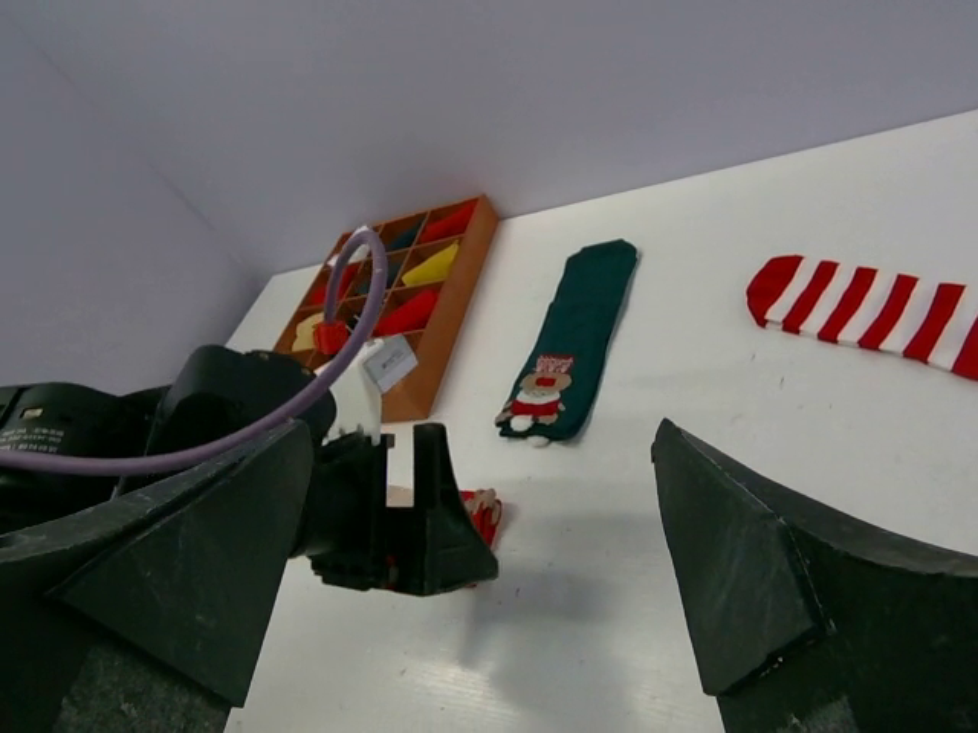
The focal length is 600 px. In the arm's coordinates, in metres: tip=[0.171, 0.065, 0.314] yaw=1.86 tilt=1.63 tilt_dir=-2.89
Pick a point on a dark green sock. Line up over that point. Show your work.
Dark green sock: at (555, 390)
Where the gripper would land: (733, 727)
Error right in the image ≈ -0.091 m
Error up in the image ≈ 0.292 m
Image right, in the arm's axes = (cos(yaw), sin(yaw)) = (cos(1.86), sin(1.86)) = (-0.285, 0.958)
Image up, in the arm's axes = (-sin(yaw), cos(yaw)) = (-0.958, -0.285)
Move = error right · image right + error up · image up = -0.091 · (-0.285, 0.958) + 0.292 · (-0.958, -0.285) = (-0.254, -0.170) m
Goal = tip + move = (0.171, 0.065) + (-0.254, -0.170) = (-0.083, -0.105) m
Length of the move = √((-0.254)² + (-0.170)²) = 0.306 m
Lined up before moving (within 0.02 m)? 0.306 ≥ 0.02, so no
